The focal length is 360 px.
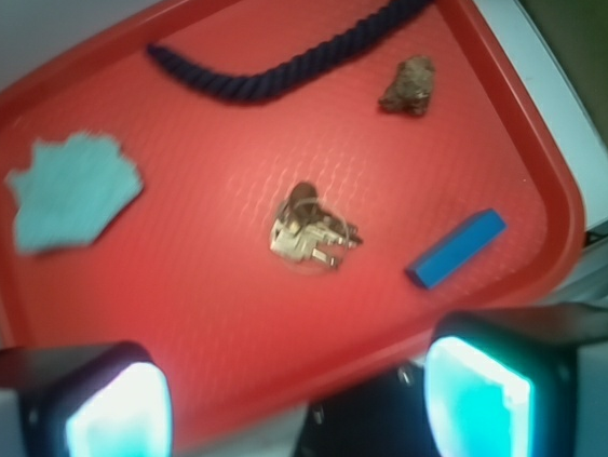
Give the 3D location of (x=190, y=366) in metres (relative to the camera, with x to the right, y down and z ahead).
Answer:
(-0.079, 0.096, 0.242)

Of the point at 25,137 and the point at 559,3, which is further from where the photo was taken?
the point at 25,137

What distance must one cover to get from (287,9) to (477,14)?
0.138m

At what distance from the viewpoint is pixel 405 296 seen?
0.780 ft

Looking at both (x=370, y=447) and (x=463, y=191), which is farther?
(x=463, y=191)

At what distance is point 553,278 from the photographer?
0.725 feet

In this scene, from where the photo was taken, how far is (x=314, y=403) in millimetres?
223

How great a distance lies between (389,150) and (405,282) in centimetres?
9.2

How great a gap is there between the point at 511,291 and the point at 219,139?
0.736ft

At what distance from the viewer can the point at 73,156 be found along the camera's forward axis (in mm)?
264

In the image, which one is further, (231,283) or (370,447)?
(231,283)

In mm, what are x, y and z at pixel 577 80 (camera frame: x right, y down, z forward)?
(200, -109, 246)

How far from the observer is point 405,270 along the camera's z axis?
0.238 m

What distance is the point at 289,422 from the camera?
0.235m

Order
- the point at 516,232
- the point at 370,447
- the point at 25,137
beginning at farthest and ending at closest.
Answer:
the point at 25,137 > the point at 516,232 > the point at 370,447

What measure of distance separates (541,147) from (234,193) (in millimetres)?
212

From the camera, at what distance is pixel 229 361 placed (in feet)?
0.790

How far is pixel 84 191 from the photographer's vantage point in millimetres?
257

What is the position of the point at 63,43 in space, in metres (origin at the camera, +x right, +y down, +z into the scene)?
(-0.190, -0.146, 0.265)

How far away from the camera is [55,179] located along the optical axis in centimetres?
26.2

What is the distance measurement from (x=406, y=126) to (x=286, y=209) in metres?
0.103

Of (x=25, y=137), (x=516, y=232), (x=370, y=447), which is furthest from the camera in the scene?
(x=25, y=137)

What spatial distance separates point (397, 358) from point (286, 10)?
264 mm
